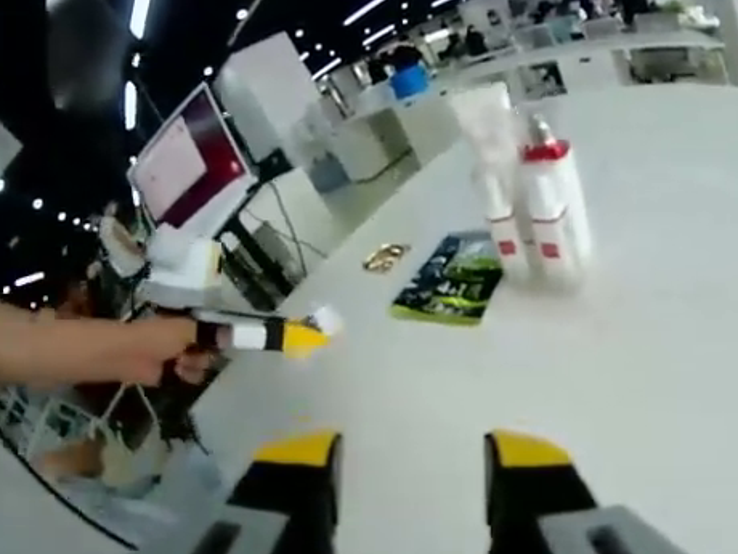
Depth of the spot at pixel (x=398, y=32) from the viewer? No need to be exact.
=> 484 cm
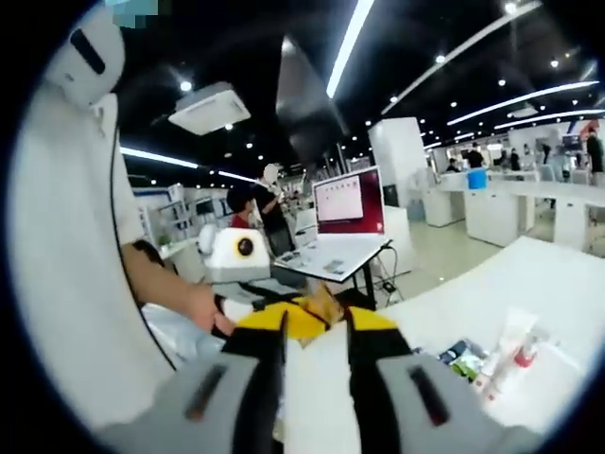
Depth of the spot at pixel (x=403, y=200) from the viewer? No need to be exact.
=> 444 cm
